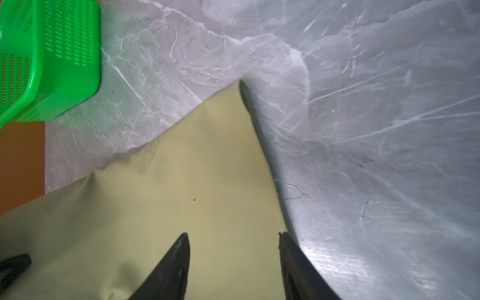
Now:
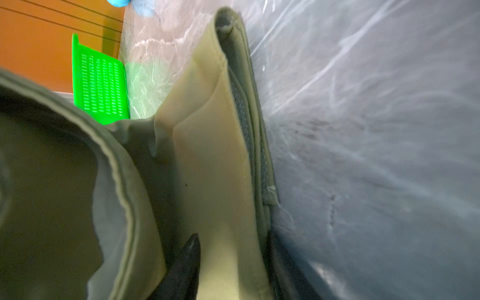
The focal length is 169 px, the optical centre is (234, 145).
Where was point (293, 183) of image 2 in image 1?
[340, 190]
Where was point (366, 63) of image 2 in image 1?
[404, 138]
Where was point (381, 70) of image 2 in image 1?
[411, 144]
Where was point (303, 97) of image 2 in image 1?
[360, 141]
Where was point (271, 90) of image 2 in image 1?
[336, 127]
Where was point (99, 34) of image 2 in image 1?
out of view
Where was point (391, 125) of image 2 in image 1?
[409, 172]
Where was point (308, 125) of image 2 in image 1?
[360, 158]
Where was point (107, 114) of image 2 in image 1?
[75, 64]
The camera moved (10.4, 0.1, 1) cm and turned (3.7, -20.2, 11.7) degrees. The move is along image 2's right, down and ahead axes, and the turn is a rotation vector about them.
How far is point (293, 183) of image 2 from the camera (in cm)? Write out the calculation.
Match in image 1: (340, 190)
Lens distortion: small
With the camera's turn undone = (340, 190) rotated by (-3.7, 20.2, -11.7) degrees = (469, 183)
Disparity in x = 469 - 293 = 176 px
Pixels from centre = 469 - 234 = 235 px
Depth = (focal length × move right - pixels from centre × move ahead) / disparity = (169 × 10.4 - 235 × 1) / 176 = (1757.6 - 235) / 176 = 1522.6 / 176 = 8.7 cm
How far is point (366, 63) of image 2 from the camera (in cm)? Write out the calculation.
Match in image 1: (404, 138)
Lens distortion: small, but non-square pixels can throw off triangulation
Depth by eye ≈ 6.2 cm
